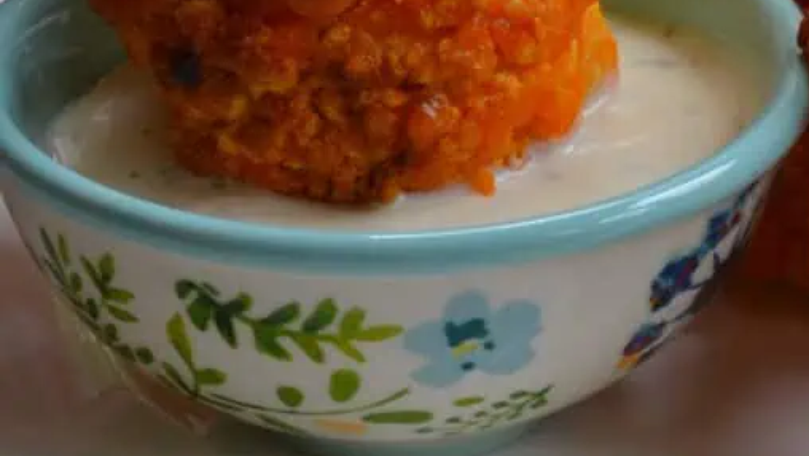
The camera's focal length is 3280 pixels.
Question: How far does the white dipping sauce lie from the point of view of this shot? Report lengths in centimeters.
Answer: By my estimate, the white dipping sauce is 38.7 cm from the camera.

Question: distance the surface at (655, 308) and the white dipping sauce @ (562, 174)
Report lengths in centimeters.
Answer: Straight-line distance, the surface at (655, 308) to the white dipping sauce @ (562, 174): 1.9 cm.

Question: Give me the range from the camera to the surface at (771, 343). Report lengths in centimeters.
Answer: The image puts the surface at (771, 343) at a depth of 42.9 cm.

